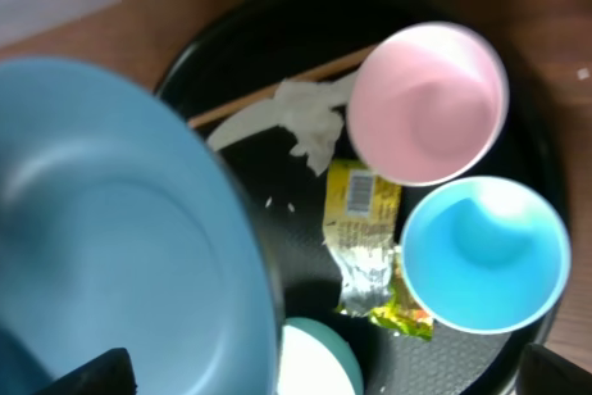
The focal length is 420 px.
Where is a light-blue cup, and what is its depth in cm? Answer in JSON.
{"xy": [485, 239], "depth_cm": 27.4}
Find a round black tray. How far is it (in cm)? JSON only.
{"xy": [438, 382], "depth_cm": 30.2}
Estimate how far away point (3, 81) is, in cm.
16.1
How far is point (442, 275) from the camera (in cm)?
24.9
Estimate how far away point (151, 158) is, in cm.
17.1
